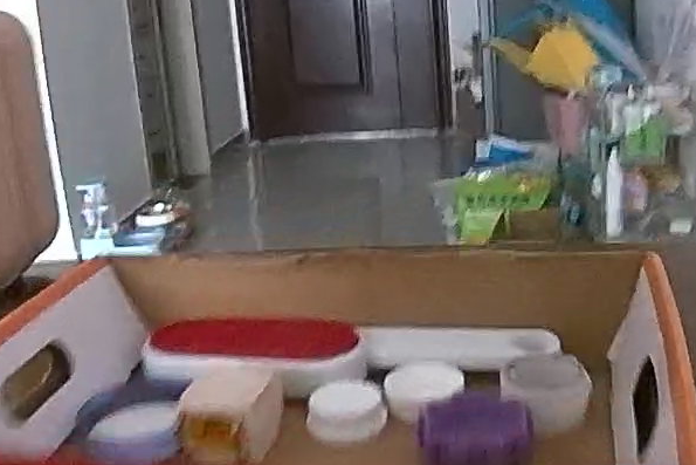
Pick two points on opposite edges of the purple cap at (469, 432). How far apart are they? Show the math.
Actual size ~ 5.4 cm
Edges: (415, 432), (533, 432)
Apparent size = 533 - 415 = 118 px
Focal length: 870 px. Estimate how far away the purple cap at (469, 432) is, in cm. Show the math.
Distance = focal length * actual size / apparent size = 870 * 5.4 / 118 = 39.8 cm
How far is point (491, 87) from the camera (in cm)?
303.6
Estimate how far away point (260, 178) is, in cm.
421.1
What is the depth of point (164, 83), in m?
3.92
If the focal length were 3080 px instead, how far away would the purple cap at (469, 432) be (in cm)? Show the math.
Distance = focal length * actual size / apparent size = 3080 * 5.4 / 118 = 140.9 cm
